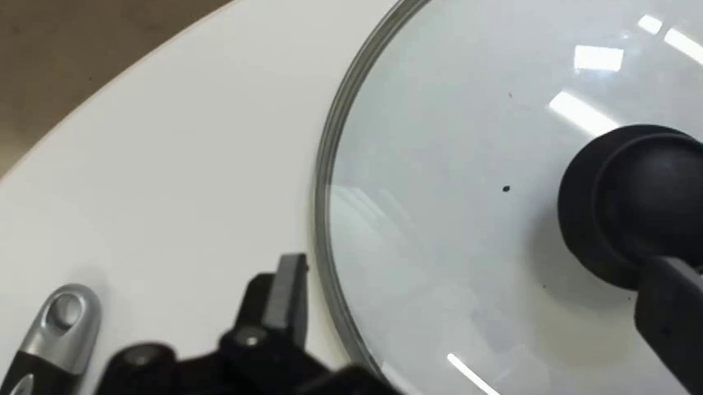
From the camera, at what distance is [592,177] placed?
204mm

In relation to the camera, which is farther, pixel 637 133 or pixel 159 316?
pixel 159 316

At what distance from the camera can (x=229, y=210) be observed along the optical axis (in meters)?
0.274

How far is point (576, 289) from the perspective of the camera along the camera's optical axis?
9.74 inches

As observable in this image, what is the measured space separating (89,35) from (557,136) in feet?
3.530

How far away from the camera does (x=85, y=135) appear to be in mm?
289

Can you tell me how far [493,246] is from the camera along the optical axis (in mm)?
253

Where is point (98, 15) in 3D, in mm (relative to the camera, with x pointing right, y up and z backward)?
(-466, 336, -1126)

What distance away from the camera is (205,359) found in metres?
0.116

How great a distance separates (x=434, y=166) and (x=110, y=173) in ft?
0.495

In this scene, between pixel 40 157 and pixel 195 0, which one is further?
pixel 195 0

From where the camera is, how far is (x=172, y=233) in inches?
10.92

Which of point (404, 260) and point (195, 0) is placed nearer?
point (404, 260)

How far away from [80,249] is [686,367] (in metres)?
0.251

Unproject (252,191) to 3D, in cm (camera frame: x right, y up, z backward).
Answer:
(-4.4, 0.3, -27.3)

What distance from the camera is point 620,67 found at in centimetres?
25.3

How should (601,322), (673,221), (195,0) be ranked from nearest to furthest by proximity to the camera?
1. (673,221)
2. (601,322)
3. (195,0)

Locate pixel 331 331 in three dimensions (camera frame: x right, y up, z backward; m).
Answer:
(-0.009, -0.058, -0.262)

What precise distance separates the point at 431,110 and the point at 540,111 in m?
0.046

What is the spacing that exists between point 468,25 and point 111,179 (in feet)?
0.581

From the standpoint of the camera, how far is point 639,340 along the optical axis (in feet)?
0.796

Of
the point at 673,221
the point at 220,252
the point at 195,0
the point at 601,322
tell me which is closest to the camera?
the point at 673,221

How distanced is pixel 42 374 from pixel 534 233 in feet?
0.715
